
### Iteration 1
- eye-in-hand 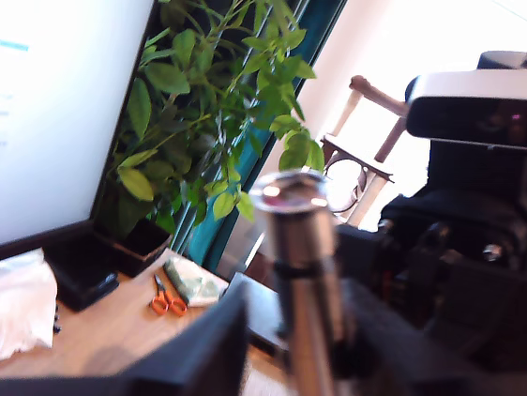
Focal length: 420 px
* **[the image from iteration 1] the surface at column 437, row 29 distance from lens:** 2.32 m
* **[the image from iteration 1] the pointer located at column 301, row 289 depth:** 0.08 m

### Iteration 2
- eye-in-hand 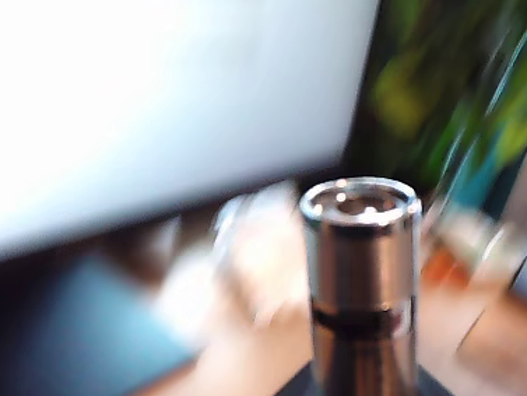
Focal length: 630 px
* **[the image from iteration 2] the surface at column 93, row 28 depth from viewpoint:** 0.33 m
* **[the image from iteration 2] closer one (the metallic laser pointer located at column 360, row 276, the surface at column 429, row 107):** The metallic laser pointer located at column 360, row 276
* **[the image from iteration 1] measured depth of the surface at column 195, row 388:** 0.08 m
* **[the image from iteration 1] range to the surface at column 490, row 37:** 2.28 m
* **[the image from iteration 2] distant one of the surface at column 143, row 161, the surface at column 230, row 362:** The surface at column 230, row 362
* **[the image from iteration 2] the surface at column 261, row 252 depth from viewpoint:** 0.56 m
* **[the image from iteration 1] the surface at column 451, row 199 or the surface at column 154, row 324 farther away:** The surface at column 154, row 324
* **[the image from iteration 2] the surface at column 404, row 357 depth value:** 0.09 m
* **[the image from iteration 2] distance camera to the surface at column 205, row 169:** 0.44 m
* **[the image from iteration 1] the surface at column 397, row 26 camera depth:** 2.33 m
